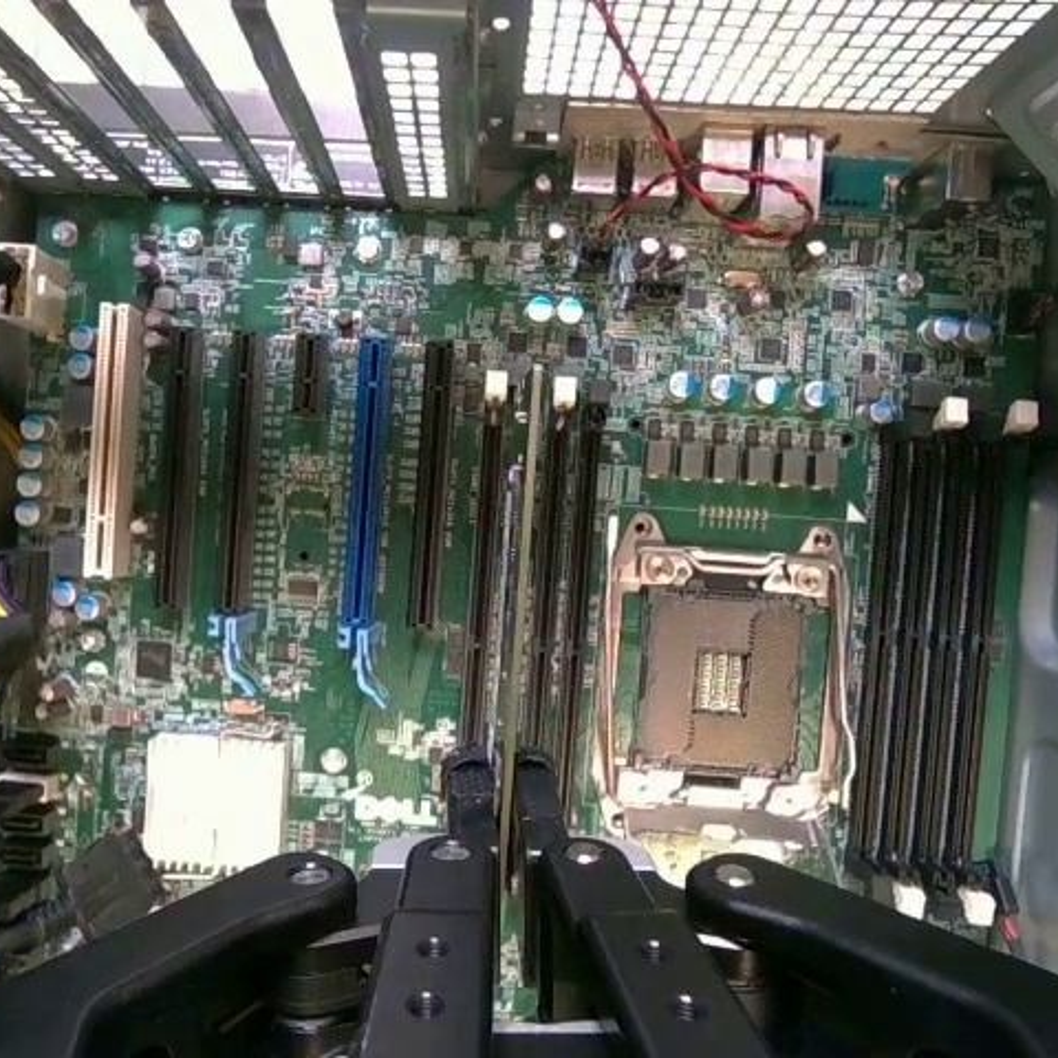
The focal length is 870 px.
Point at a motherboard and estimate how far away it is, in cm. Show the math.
Pixel: (646, 497)
Edge pixels: (19, 520), (1022, 526)
Apparent size = √((1022 - 19)² + (526 - 520)²) = 1003 px
Real size ≈ 31.6 cm
Depth = focal length × real size / apparent size = 870 × 31.6 / 1003 = 27.4 cm
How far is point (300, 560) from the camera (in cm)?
28.1
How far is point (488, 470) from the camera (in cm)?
27.3
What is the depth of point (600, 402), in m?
0.26
